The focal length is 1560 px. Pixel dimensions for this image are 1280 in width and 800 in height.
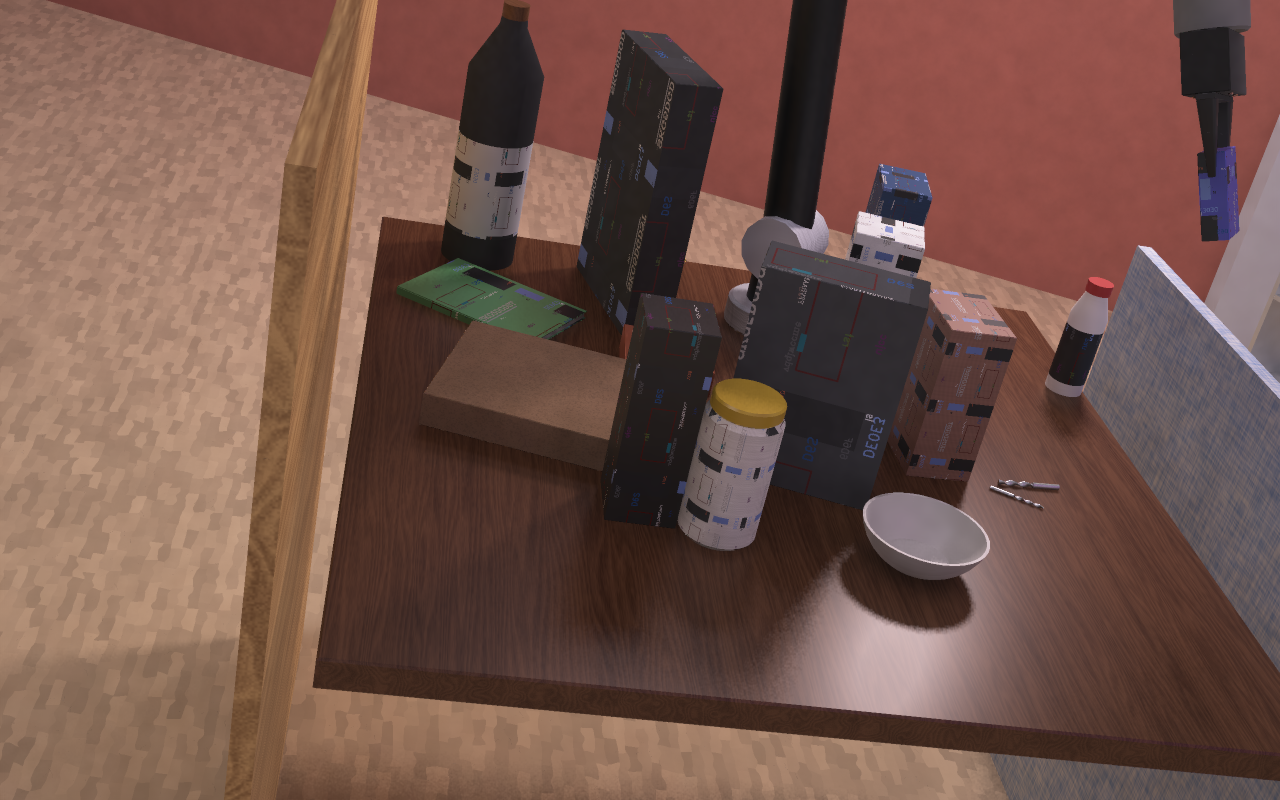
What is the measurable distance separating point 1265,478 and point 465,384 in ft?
2.89

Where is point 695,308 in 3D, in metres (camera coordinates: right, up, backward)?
(0.049, 0.081, -1.392)

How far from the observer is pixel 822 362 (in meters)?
1.48

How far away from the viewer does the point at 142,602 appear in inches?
88.60

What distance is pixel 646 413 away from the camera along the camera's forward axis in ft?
4.53

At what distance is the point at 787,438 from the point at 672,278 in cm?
31.4

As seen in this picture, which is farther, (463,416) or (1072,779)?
(1072,779)

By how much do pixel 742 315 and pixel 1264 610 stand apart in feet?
2.16

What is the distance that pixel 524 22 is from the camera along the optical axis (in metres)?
1.76

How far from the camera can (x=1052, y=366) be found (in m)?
1.88

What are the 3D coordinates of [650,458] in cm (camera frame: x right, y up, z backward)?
(0.9, -5.2, -140.3)

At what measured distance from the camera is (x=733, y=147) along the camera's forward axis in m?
4.17

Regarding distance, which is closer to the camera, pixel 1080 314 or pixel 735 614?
pixel 735 614

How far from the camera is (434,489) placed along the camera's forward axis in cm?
142.0

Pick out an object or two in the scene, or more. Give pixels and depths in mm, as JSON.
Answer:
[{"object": "box", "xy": [659, 410], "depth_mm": 1380}]

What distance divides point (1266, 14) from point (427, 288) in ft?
8.77

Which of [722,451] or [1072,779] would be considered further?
[1072,779]

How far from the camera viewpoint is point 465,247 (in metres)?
1.85
